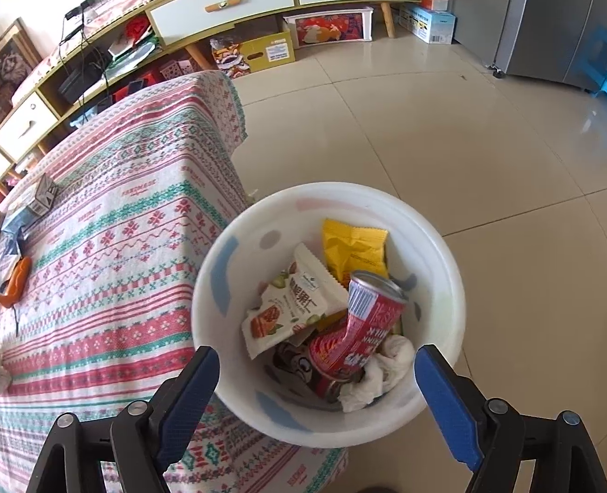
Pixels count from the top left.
Operator: In terms of distance from the camera, does the white nut wrapper at <288, 308> exceed the round white plastic bin at <446, 271>?
Robot: yes
Operator: Estimate the camera's range to the red drink can at <358, 327>. (in millimetres)
Robot: 202
Operator: Judging by depth only, is the yellow snack packet at <353, 248> nearer to the viewer than the point at <177, 486>?
Robot: no
Operator: Tell me which of the wadded white tissue at <386, 369> and the point at <161, 152> sits nearer to the lens.
Robot: wadded white tissue at <386, 369>
